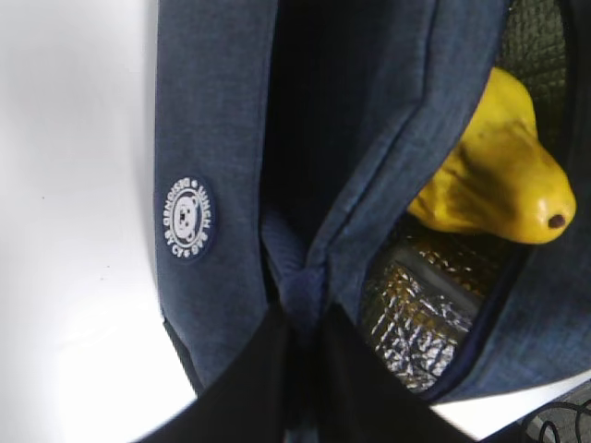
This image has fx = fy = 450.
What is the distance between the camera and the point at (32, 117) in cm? ~24.9 centimetres
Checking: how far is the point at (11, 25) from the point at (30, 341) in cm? ~17.1 centimetres
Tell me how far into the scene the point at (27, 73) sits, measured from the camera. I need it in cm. ~24.9 centimetres
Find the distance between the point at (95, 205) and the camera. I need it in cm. ~25.4 centimetres
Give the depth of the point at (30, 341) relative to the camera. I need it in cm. ~24.4 centimetres
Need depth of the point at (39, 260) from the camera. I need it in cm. ~24.6 centimetres
